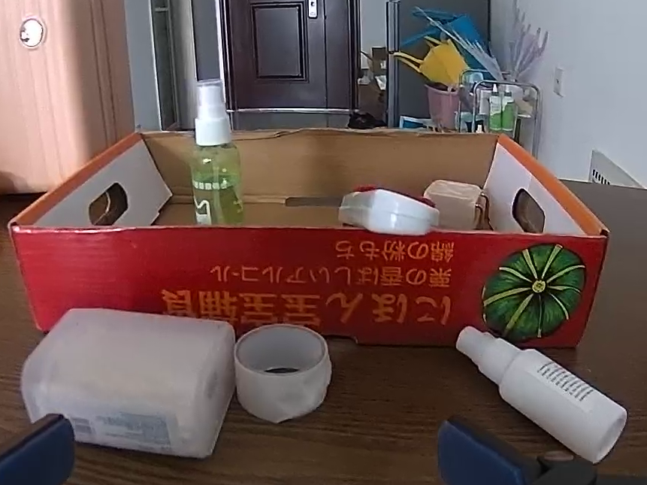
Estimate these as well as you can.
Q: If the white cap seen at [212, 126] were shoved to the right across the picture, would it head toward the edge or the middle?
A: The middle.
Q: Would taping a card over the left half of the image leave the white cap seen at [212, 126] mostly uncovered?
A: No.
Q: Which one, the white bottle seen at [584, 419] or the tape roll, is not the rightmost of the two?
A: The tape roll.
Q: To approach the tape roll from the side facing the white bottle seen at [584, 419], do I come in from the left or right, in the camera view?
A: Right.
